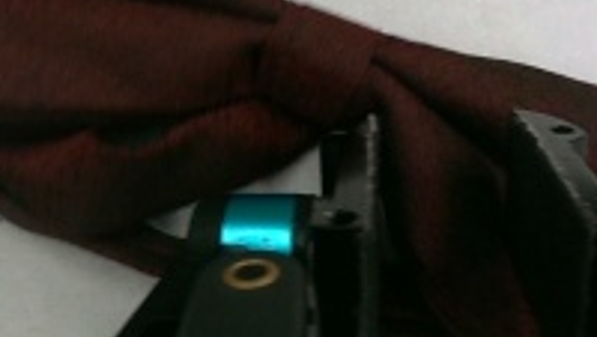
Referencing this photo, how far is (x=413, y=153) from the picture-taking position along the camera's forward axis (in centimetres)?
9.6

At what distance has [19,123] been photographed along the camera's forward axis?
0.327ft

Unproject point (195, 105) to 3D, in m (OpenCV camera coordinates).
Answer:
(-0.015, -0.010, 0.101)

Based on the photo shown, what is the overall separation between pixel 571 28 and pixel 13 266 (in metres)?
0.119

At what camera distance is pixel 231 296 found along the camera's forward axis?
64mm

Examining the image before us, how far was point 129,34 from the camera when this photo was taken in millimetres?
100

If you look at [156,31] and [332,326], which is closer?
[332,326]

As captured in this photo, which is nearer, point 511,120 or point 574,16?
point 511,120

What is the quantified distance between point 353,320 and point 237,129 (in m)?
0.041

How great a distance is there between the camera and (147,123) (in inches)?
3.95

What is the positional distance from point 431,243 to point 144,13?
0.182ft

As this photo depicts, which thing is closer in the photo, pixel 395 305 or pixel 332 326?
pixel 332 326

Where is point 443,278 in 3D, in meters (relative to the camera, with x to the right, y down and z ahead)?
(0.021, 0.016, 0.091)

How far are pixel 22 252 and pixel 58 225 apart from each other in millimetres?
13

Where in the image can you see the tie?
(195,87)

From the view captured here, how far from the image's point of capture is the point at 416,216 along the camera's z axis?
3.67 inches

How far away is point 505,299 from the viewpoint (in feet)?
0.298

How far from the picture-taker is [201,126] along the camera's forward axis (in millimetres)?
100
